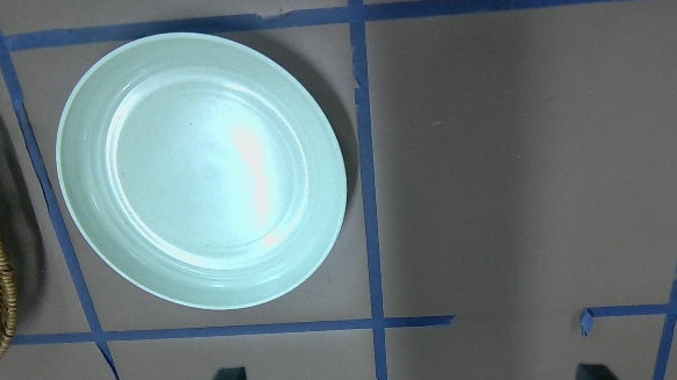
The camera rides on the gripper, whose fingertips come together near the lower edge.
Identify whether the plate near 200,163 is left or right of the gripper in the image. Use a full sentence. Measured against the claw, the plate near 200,163 lies left.
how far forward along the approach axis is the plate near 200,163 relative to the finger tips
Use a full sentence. To be level with the plate near 200,163, the gripper must still advance 23 cm.
